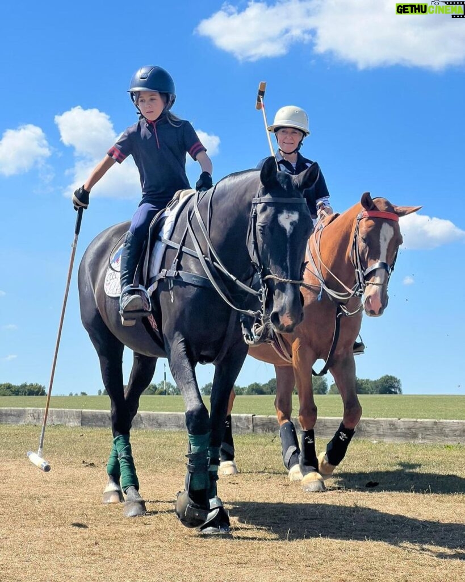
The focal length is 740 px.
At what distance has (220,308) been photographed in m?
5.47

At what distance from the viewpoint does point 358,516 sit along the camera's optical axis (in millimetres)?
6125

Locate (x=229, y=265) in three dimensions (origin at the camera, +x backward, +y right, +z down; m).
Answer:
(-5.43, -0.02, -0.18)

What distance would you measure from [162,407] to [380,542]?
55.5 feet

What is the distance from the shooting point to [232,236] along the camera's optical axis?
541cm

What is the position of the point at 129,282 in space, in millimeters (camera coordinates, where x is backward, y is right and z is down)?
(-5969, -830, -66)

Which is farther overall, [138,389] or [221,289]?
[138,389]

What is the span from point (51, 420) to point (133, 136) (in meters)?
11.7

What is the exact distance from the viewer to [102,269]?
6977 millimetres

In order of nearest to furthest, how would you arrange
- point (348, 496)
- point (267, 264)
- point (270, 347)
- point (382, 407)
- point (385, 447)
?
point (267, 264)
point (348, 496)
point (270, 347)
point (385, 447)
point (382, 407)

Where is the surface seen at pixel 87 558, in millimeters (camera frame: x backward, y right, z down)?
(-4703, -917, 1695)

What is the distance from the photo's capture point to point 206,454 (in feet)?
17.5

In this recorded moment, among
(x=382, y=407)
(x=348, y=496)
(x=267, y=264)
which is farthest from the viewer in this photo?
(x=382, y=407)

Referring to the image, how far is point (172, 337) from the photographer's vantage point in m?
5.49

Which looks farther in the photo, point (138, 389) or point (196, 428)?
point (138, 389)

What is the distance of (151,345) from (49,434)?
8.57 metres

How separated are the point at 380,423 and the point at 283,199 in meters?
7.54

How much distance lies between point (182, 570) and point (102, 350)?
307 centimetres

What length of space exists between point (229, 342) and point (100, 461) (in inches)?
212

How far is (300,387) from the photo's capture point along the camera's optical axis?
25.6 feet

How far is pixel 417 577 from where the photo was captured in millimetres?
4297

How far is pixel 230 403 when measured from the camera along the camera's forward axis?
10281mm

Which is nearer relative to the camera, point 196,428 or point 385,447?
point 196,428
